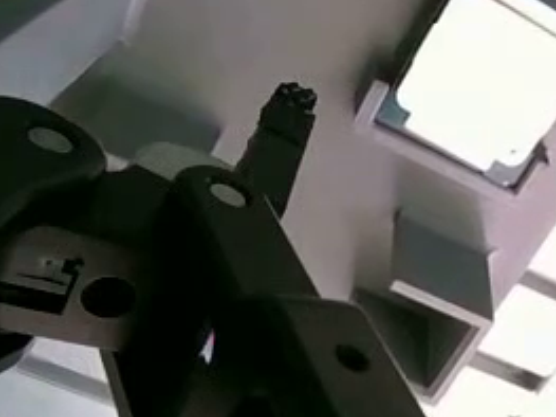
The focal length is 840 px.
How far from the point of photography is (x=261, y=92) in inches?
10.24

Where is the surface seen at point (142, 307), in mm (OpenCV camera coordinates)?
(-17, 13, 111)

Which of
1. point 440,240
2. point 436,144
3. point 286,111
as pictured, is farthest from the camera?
point 440,240

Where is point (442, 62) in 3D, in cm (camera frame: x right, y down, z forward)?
(4.5, -4.0, 23.0)

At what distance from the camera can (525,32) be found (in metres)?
0.223

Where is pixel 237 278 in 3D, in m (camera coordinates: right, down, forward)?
(-0.004, 0.008, 0.096)

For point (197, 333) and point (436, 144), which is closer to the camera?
point (197, 333)

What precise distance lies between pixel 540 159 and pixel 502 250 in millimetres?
42

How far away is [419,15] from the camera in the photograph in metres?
0.241

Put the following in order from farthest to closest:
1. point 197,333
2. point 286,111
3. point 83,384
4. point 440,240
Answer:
point 83,384 > point 440,240 > point 286,111 > point 197,333

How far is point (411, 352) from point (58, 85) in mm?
133

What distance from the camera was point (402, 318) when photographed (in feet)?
0.922

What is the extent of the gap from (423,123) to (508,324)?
9.4 cm

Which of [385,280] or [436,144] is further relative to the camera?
[385,280]

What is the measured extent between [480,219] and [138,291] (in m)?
0.179

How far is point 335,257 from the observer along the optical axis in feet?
0.929

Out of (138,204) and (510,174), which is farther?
(510,174)

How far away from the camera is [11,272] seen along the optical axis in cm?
10.2

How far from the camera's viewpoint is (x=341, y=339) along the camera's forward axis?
87mm

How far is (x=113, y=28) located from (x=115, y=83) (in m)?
0.029

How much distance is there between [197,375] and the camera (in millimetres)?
101

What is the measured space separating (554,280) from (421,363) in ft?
0.194

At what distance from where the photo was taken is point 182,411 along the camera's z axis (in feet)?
0.337
